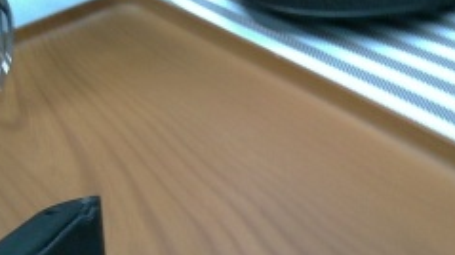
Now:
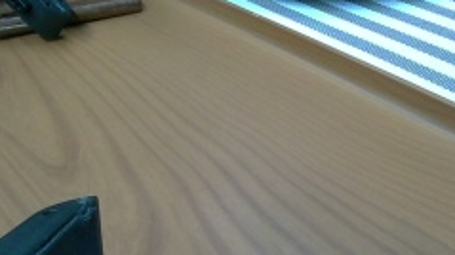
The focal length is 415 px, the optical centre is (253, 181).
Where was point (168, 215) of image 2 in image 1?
out of view
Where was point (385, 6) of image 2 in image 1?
[406, 43]
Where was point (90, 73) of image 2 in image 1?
[112, 112]
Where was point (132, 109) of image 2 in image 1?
[152, 150]
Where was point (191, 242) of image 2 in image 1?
out of view
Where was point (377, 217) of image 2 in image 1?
out of view
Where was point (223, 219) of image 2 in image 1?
out of view
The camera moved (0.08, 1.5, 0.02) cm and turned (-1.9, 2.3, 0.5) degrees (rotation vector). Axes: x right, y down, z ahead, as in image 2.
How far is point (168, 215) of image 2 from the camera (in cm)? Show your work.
In image 1: out of view, so can't triangulate
Estimated depth: about 16.8 cm
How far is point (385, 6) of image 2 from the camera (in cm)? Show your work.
In image 1: (406, 43)
Lens distortion: small
Without the rotation = (406, 43) rotated by (1.9, -2.3, -0.5) degrees = (388, 28)
Shift in y = 28 - 6 = 22 px
Pixels from centre = 28 - 181 = -153 px
Depth = (focal length * move down - pixels from centre * move ahead) / shift = (415 * 1.5 - (-153) * 0.02) / 22 = (622.5 - (-3.06)) / 22 = 625.56 / 22 = 28.4 cm
